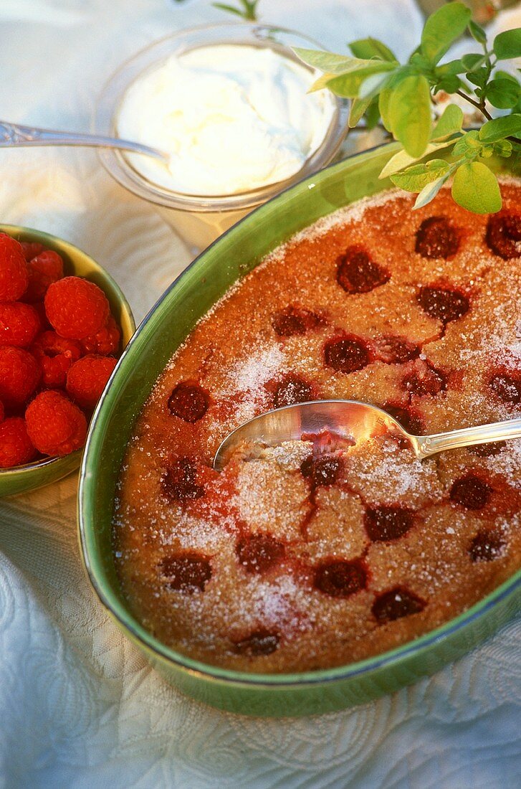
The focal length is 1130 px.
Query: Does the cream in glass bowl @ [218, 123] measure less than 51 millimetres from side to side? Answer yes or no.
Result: no
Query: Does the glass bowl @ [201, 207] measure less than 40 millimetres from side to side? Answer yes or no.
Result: no
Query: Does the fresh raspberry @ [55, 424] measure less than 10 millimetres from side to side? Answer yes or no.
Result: no
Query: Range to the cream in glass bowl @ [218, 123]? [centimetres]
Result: 50.5 centimetres
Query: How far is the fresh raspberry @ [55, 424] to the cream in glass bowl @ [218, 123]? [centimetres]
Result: 16.7 centimetres
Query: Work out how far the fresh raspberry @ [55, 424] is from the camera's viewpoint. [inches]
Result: 16.5 inches
